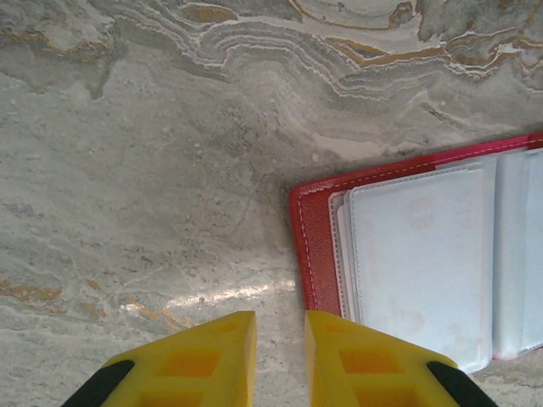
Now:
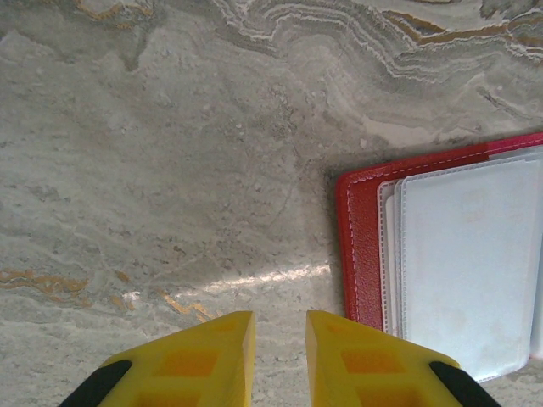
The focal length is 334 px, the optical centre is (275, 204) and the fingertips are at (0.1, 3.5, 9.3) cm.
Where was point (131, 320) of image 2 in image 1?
[103, 325]
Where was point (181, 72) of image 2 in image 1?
[141, 98]
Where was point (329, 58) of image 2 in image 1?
[278, 82]
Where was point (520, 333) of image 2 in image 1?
[480, 334]
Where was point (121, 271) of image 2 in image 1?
[93, 280]
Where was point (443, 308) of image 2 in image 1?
[401, 310]
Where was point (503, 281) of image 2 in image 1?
[457, 283]
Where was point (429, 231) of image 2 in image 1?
[380, 238]
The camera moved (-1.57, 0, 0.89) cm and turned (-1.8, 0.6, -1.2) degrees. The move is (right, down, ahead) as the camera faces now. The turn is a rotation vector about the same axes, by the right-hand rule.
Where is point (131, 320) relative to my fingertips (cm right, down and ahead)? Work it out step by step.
Same point in image 1: (103, 325)
Lens distortion: small
With the camera's turn undone = (103, 325) rotated by (1.8, -0.6, 1.2) degrees = (98, 310)
Disparity in x = 98 − 131 = -33 px
Pixels from centre = 98 − 275 = -177 px
Depth = (focal length × move right − pixels from centre × move ahead) ÷ disparity = (334 × (-1.57) − (-177) × 0.89) ÷ (-33) = (-524.38 − (-157.53)) ÷ (-33) = -366.85 ÷ (-33) = 11.1 cm
Right of the camera = (x − centre x) × depth ÷ focal length = (131 − 275) × 11.1 ÷ 334 = -4.8 cm
Down from the camera = (y − centre y) × depth ÷ focal length = (320 − 204) × 11.1 ÷ 334 = 3.9 cm
From the fingertips = (right, down, depth) − fingertips = (-4.8, 3.9, 11.1) − (0.1, 3.5, 9.3) = (-4.9, 0.4, 1.8) cm
Between the fingers? no
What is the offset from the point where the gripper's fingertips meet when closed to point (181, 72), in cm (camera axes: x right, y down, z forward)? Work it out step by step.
Same point in image 1: (141, 98)
Lens distortion: small
With the camera's turn undone = (141, 98) rotated by (1.8, -0.6, 1.2) degrees = (138, 83)
Disparity in x = 138 − 181 = -43 px
Pixels from centre = 138 − 275 = -137 px
Depth = (focal length × move right − pixels from centre × move ahead) ÷ disparity = (334 × (-1.57) − (-137) × 0.89) ÷ (-43) = (-524.38 − (-121.93)) ÷ (-43) = -402.45 ÷ (-43) = 9.4 cm
Right of the camera = (x − centre x) × depth ÷ focal length = (181 − 275) × 9.4 ÷ 334 = -2.6 cm
Down from the camera = (y − centre y) × depth ÷ focal length = (72 − 204) × 9.4 ÷ 334 = -3.7 cm
From the fingertips = (right, down, depth) − fingertips = (-2.6, -3.7, 9.4) − (0.1, 3.5, 9.3) = (-2.7, -7.2, 0.1) cm
Between the fingers? no
